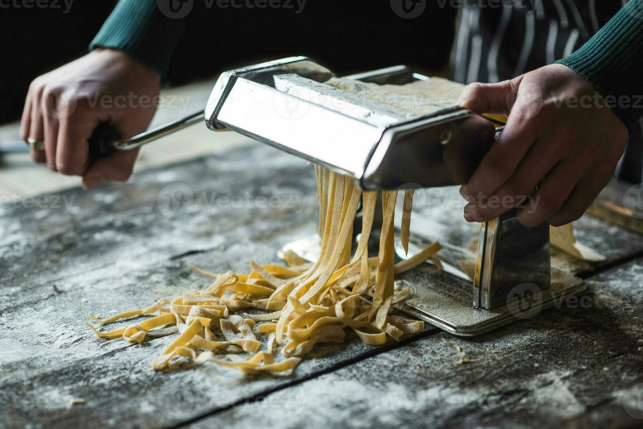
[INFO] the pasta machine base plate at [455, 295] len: 7in
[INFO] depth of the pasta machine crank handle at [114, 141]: 28in
